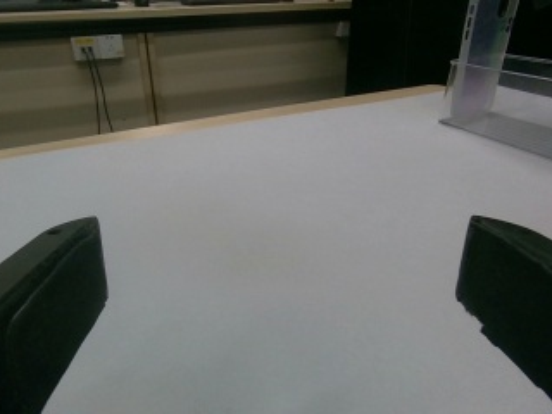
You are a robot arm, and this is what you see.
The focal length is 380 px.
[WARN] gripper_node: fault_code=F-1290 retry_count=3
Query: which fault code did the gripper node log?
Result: F-1290
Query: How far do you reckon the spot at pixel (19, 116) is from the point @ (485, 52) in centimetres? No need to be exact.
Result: 136
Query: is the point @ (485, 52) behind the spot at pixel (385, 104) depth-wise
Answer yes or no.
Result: no
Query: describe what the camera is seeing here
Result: Two dark gripper fingers are held open over an empty white tabletop, with a see-through object at the upper right and a wall socket with cables in the background.
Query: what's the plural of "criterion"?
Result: Criteria
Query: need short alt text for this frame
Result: Open gripper above a bare white table.
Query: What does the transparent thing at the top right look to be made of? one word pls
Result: Plastic
